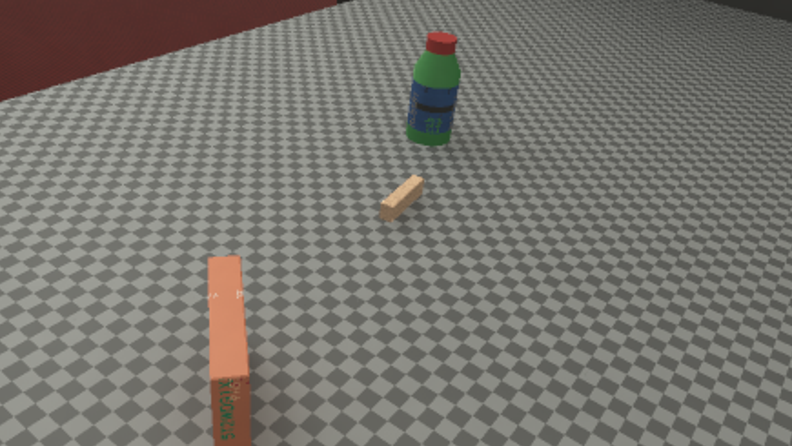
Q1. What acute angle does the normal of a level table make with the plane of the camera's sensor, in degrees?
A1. 35

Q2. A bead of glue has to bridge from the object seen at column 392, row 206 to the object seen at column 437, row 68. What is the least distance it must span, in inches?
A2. 3.6

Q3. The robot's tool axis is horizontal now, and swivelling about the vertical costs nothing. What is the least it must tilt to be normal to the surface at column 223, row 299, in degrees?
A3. 90

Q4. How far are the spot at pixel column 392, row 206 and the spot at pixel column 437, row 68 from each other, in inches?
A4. 6.7

